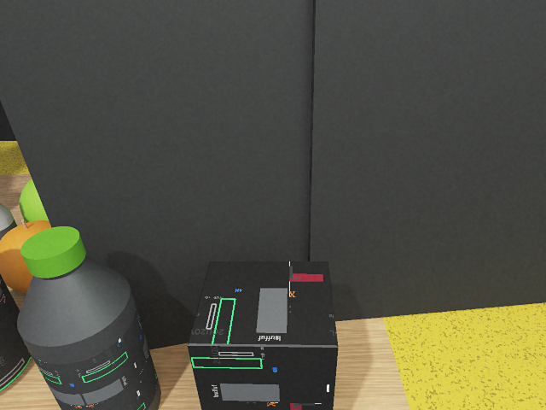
At what distance from the camera does the spot at pixel [131, 403] appear?
(1) 40.0 cm
(2) 18.1 cm
(3) 26.9 cm
-> 3
The spot at pixel [443, 283] nearer to the lens than the box at [265, 336]?
(1) No
(2) Yes
-> 1
I'd like to know how much farther the spot at pixel [411, 293] is than the bottle at [84, 328] from where the camera is.
(1) 9.1 cm
(2) 17.9 cm
(3) 12.7 cm
-> 3
What is the distance between the camera and the spot at pixel [60, 247]?
(1) 32.7 cm
(2) 21.8 cm
(3) 14.5 cm
-> 2
